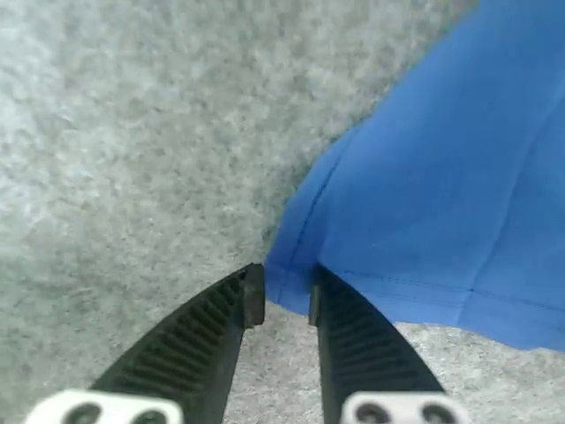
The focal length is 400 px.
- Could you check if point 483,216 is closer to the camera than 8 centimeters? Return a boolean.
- false
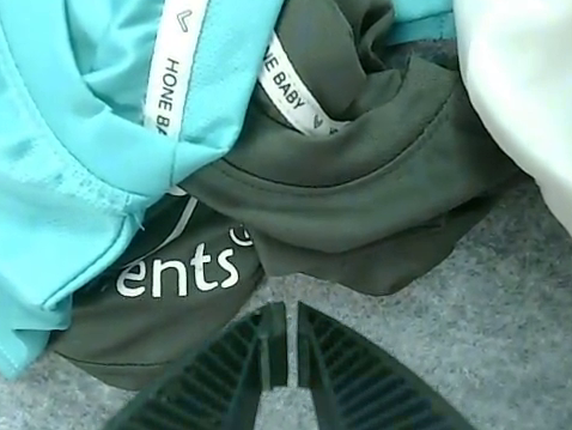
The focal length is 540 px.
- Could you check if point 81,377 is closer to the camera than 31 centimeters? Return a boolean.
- true
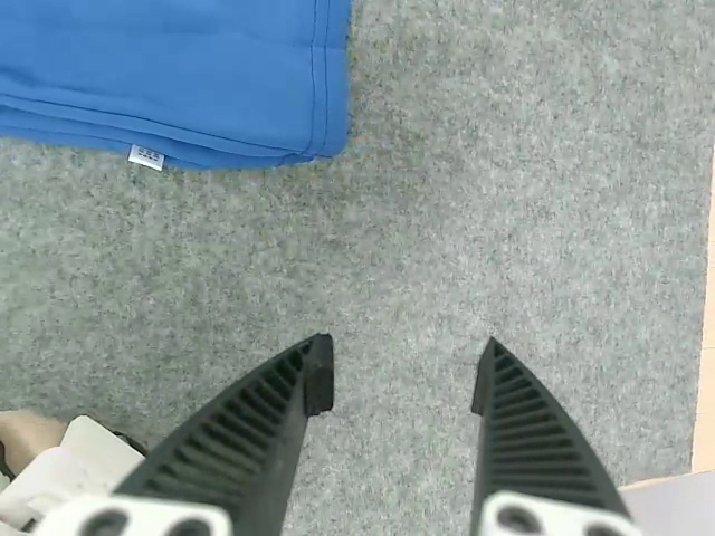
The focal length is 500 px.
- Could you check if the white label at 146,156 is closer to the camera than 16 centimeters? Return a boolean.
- false
